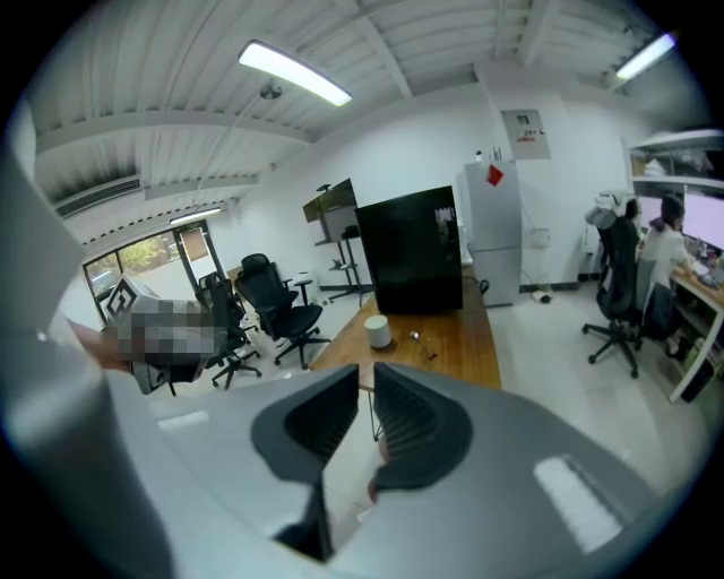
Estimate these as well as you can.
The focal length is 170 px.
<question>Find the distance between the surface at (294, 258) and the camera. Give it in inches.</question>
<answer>138.8 in</answer>
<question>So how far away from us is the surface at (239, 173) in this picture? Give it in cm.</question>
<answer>270.4 cm</answer>
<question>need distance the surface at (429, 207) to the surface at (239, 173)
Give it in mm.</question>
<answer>4140 mm</answer>
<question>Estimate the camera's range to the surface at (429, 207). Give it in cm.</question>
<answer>52.6 cm</answer>
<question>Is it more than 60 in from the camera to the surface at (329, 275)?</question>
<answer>Yep</answer>
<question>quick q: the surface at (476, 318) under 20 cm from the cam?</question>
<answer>Nope</answer>
